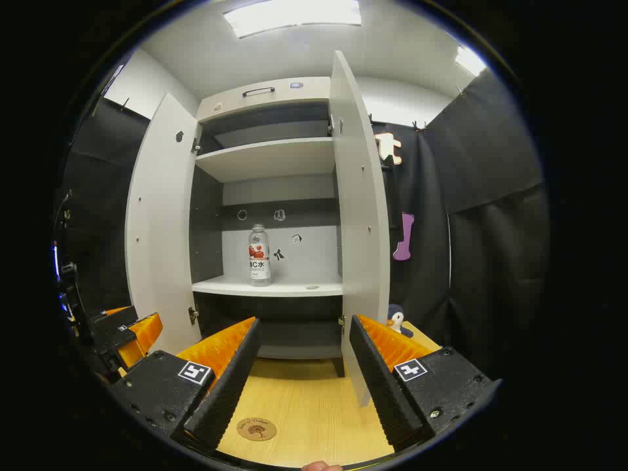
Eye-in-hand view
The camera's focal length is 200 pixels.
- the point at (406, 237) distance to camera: 99.2 cm
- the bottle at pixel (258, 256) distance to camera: 55.3 cm
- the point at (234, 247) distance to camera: 78.9 cm
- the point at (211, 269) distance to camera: 67.3 cm
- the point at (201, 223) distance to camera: 61.8 cm
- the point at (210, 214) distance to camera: 69.2 cm
